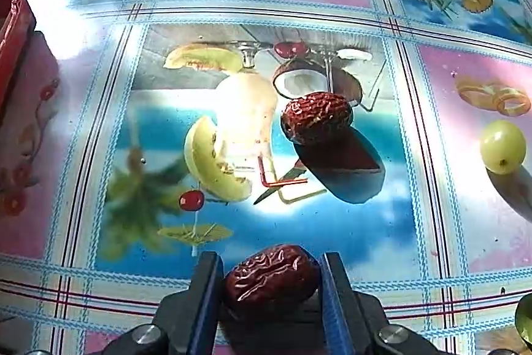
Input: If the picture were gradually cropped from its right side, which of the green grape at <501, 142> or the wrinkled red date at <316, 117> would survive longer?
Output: the wrinkled red date
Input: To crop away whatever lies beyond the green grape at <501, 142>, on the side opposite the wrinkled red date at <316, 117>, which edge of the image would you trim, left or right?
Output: right
